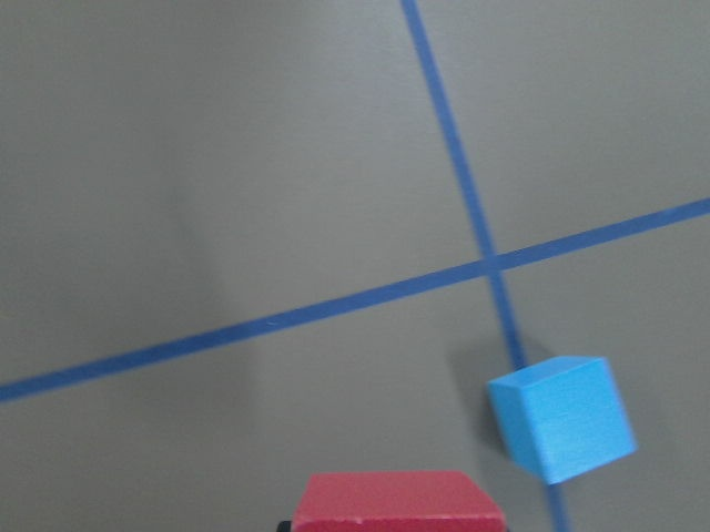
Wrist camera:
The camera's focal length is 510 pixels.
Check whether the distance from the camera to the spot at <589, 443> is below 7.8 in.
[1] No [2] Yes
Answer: [1]
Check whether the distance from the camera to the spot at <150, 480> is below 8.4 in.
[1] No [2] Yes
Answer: [1]
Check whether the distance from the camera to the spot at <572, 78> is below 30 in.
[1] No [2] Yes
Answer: [2]
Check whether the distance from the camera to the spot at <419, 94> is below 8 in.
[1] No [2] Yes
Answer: [1]
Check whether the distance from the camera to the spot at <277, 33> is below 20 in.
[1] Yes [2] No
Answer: [1]
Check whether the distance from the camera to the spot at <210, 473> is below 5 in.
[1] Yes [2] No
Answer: [2]
